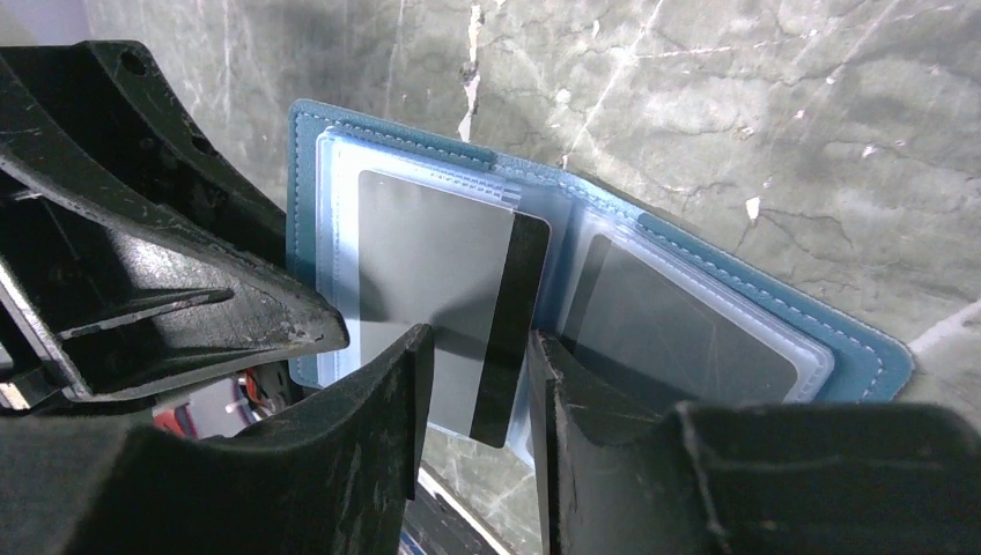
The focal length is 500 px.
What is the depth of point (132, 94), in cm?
15.9
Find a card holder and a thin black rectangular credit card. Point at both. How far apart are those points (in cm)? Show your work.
Card holder: pixel (849, 363), depth ≈ 9.3 cm
Thin black rectangular credit card: pixel (451, 249), depth ≈ 13.6 cm
Gap across the image ≈ 8.2 cm
Depth gap = 13.6 − 9.3 = 4.3 cm
Straight-line distance = √(gap across the image² + depth gap²) = √(8.2² + 4.3²) = 9.3 cm
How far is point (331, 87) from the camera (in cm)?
19.7
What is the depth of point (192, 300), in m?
0.144
